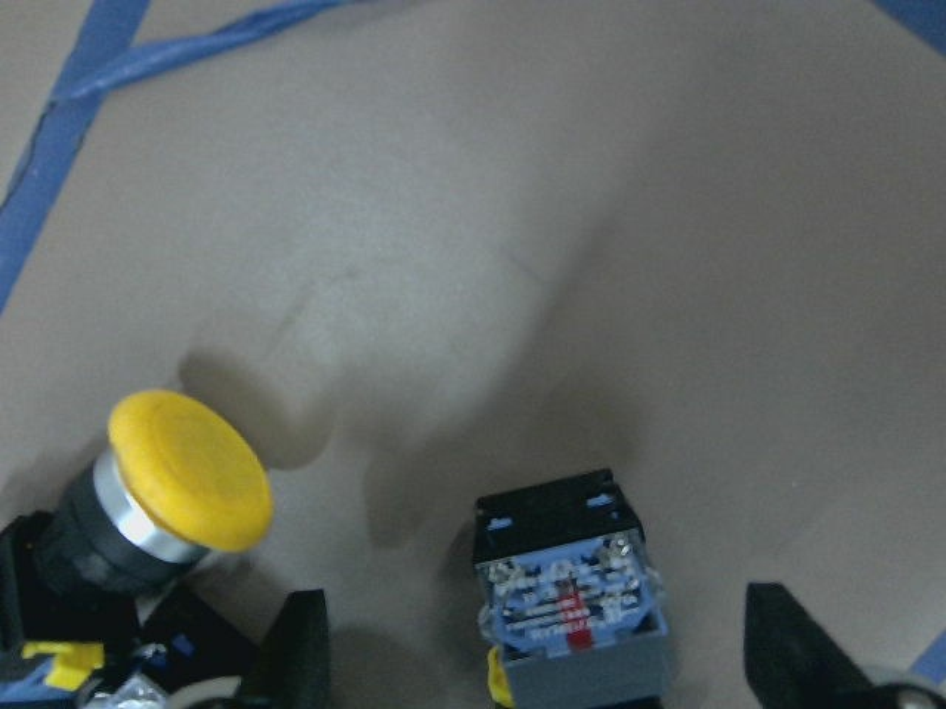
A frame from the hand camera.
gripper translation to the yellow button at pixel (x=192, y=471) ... left: 6.6 centimeters; up: 3.9 centimeters; back: 2.6 centimeters
